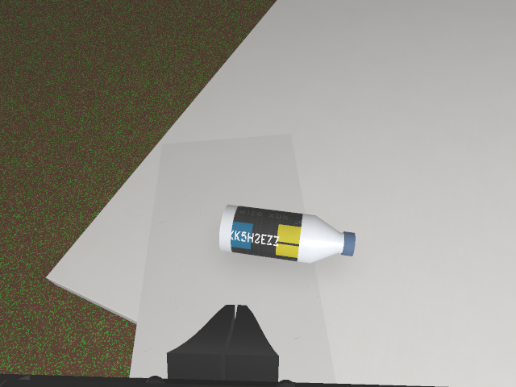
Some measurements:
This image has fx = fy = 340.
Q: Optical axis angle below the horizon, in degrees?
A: about 53 degrees
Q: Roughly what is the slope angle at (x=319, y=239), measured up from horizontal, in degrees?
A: about 38 degrees
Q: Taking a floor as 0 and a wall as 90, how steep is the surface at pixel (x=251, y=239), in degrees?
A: about 48 degrees
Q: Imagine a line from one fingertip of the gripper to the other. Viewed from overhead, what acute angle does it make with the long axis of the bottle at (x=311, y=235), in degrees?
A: about 9 degrees
